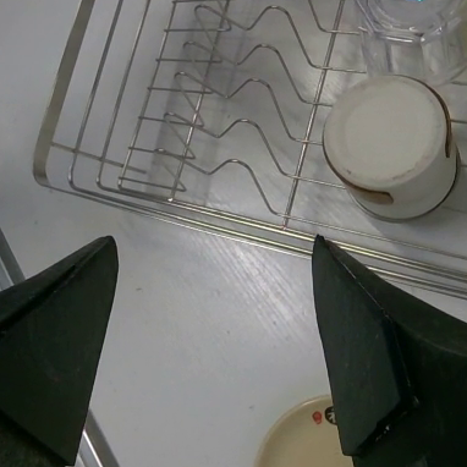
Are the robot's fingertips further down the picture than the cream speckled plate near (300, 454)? No.
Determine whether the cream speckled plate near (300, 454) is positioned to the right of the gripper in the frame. yes
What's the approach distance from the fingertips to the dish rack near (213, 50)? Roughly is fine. Along the tool axis, the dish rack near (213, 50) sits beyond the tool tip by 31 centimeters.
